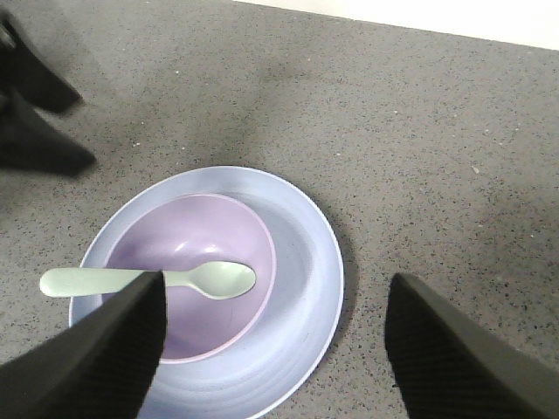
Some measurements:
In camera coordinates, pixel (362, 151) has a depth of 17.6 inches.
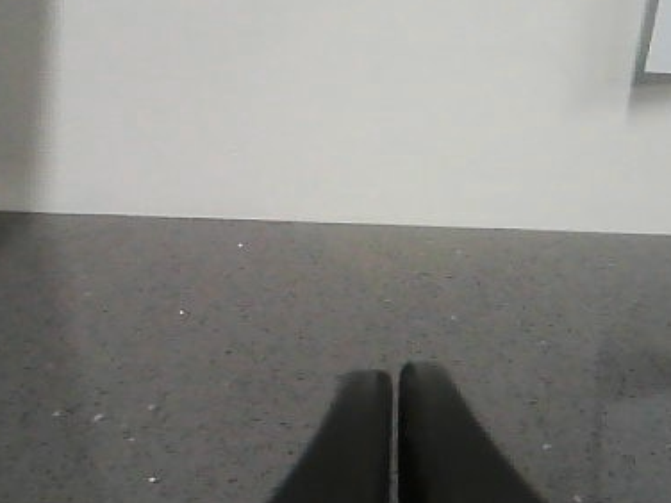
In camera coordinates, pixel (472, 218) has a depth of 24.9 inches.
